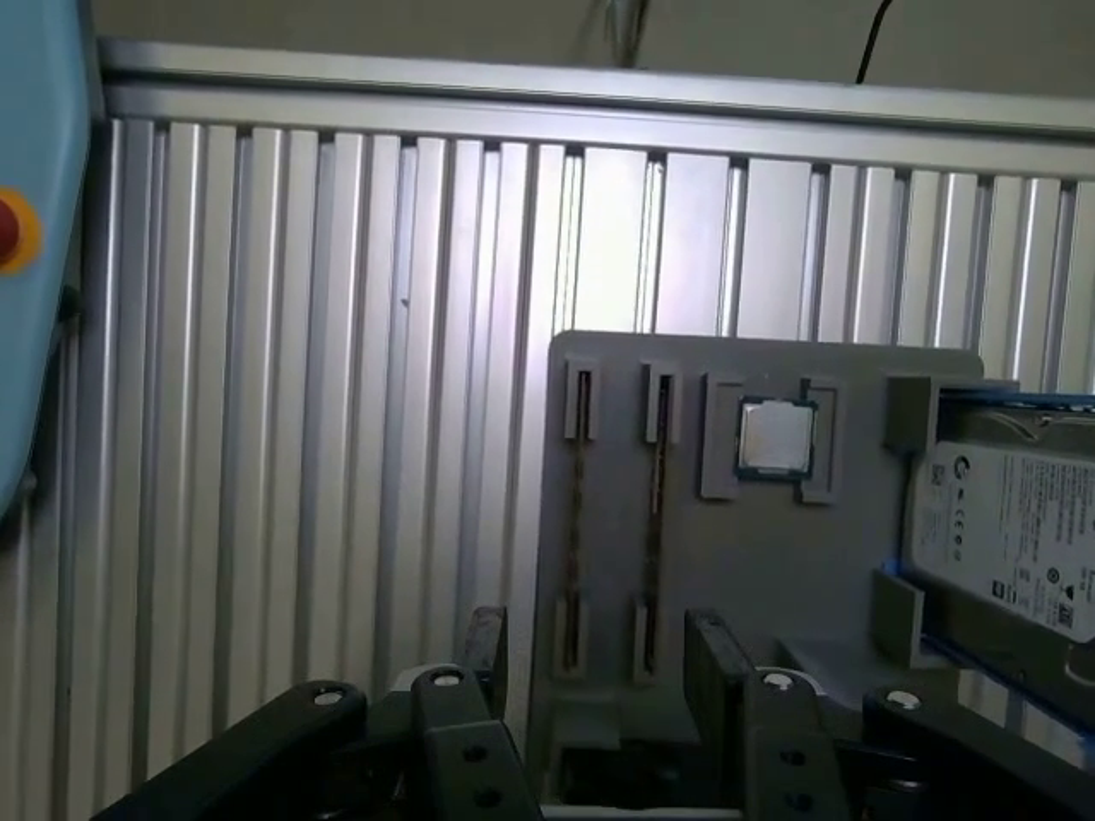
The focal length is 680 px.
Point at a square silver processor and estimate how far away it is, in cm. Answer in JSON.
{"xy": [777, 428], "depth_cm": 30.7}
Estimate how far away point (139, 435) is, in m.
0.33
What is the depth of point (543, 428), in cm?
32.4
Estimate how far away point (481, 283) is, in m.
0.32
